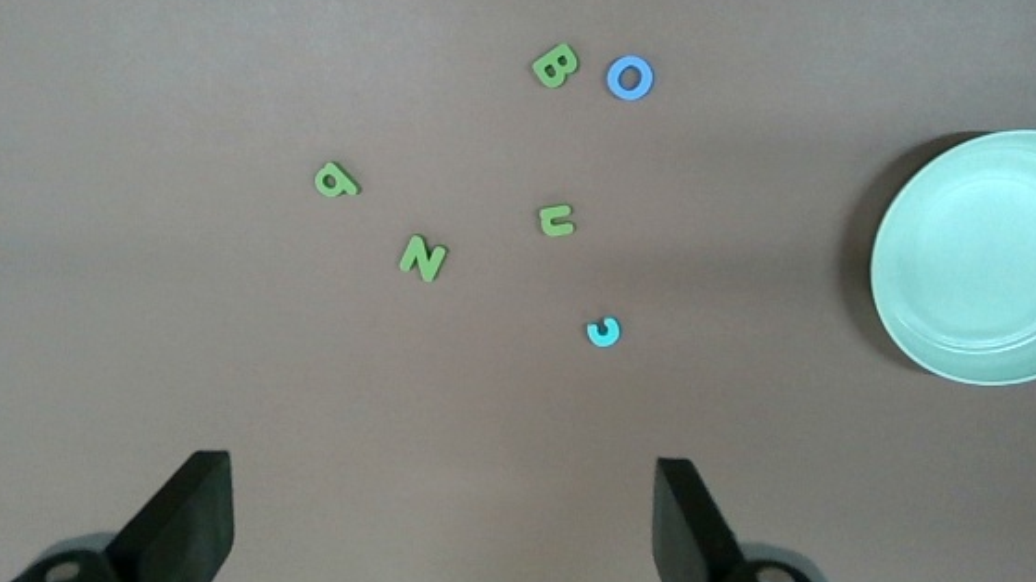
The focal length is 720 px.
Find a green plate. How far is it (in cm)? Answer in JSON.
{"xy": [975, 241], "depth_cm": 55.0}
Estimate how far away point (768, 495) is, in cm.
60.9
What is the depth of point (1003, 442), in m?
0.590
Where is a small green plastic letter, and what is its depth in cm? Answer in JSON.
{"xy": [555, 65], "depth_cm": 54.7}
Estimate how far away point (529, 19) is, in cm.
54.6
